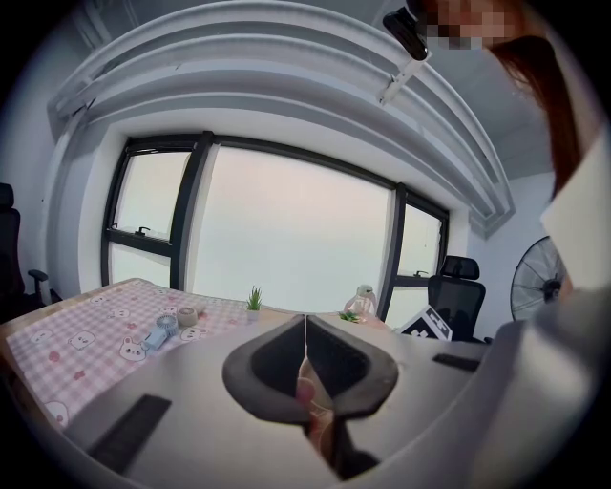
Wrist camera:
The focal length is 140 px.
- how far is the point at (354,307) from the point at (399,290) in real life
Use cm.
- About 87.3 cm, straight-line.
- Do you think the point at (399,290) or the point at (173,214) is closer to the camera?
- The point at (173,214), by the look of it.
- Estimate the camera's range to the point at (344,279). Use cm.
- Close to 113.9 cm.
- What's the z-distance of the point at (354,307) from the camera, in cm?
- It's 69.5 cm away.
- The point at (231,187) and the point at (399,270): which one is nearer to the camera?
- The point at (231,187), by the look of it.
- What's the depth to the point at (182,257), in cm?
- I'd estimate 81.8 cm.
